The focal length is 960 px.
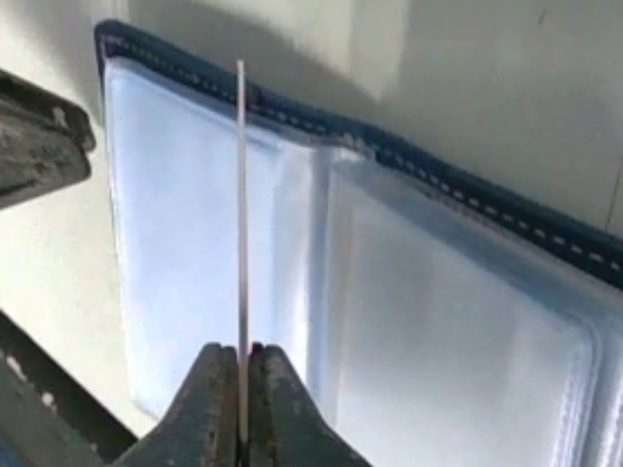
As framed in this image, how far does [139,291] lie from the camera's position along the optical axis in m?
0.23

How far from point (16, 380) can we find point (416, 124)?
0.808 feet

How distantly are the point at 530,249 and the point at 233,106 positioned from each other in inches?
2.80

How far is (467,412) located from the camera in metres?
0.15

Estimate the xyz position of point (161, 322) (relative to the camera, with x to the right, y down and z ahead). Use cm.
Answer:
(-3.6, 2.1, 22.7)

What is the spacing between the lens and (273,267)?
18.6 cm

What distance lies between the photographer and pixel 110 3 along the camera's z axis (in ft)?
0.74

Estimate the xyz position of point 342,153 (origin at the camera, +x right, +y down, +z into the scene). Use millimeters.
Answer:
(5, -14, 170)

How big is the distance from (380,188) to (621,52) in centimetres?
4.6

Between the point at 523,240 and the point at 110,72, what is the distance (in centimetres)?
10.6

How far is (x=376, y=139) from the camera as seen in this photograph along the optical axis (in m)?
0.17

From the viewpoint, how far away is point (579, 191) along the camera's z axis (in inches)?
5.54

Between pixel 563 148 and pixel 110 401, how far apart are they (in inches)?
7.75

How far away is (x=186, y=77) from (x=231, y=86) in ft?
0.04

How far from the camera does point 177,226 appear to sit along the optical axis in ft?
0.68

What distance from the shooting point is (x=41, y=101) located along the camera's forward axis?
228 mm

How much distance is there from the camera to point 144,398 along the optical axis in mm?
245

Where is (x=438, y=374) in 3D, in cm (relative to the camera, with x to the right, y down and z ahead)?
(2.0, 2.2, 15.3)
